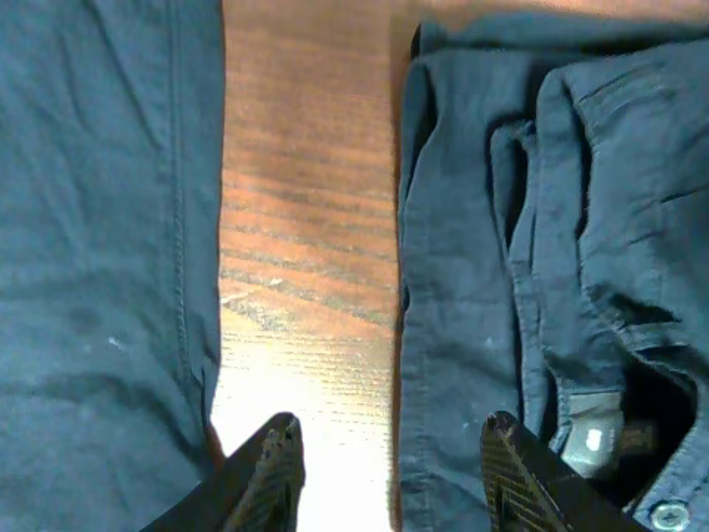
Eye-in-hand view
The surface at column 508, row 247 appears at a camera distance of 23 centimetres.
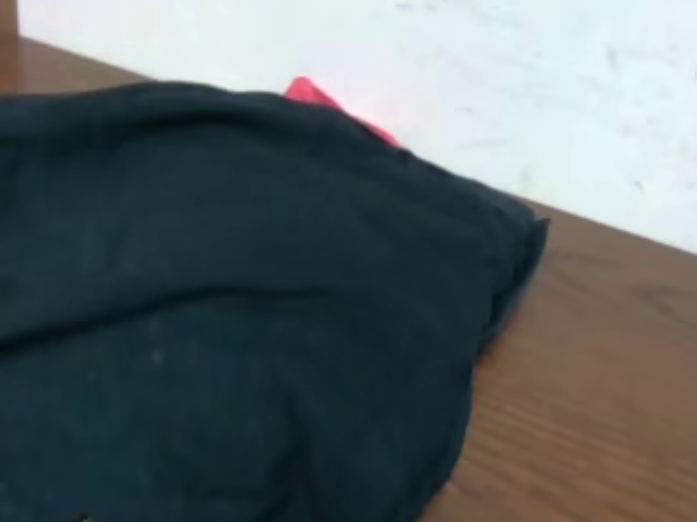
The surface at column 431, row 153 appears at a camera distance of 61 centimetres.
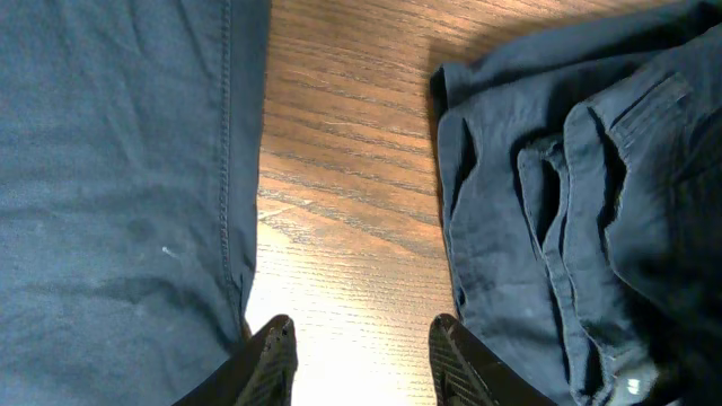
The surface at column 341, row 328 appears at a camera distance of 22 centimetres.
